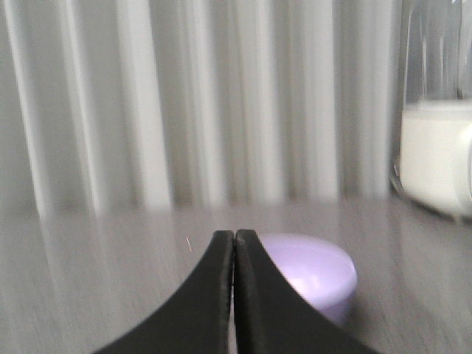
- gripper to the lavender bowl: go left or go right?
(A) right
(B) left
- A
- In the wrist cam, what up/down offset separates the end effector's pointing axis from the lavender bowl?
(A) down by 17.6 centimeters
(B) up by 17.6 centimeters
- A
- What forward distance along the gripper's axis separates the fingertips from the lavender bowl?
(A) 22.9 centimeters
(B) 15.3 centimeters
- A
